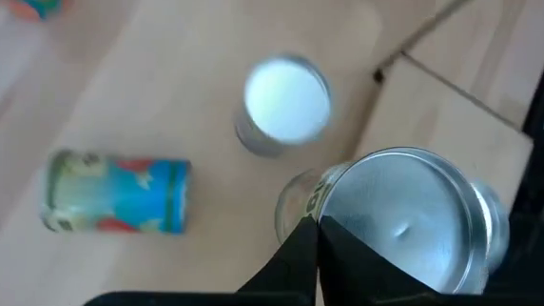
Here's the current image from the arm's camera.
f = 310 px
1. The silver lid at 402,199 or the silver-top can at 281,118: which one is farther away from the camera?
silver-top can
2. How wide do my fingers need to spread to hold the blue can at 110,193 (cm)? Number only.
5.8
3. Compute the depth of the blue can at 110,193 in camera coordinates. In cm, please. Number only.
22.7
